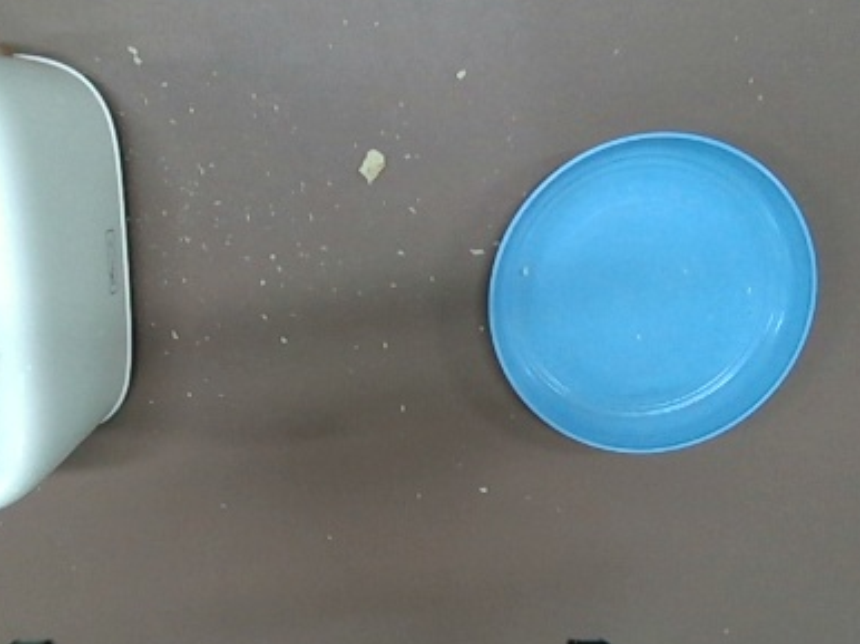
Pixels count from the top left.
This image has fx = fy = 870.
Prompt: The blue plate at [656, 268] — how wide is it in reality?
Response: Looks like 19.7 centimetres.

